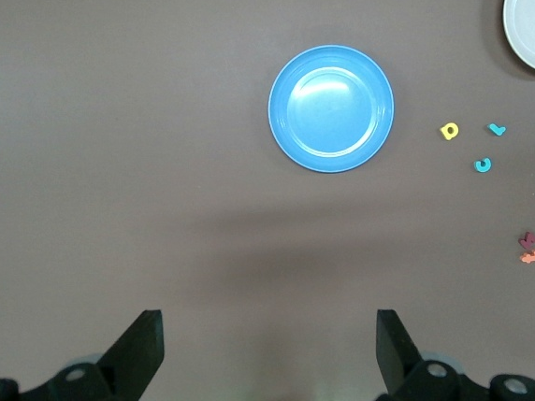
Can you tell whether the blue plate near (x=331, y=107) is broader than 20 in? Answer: no
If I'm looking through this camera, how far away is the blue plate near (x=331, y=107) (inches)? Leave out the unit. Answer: 23.0
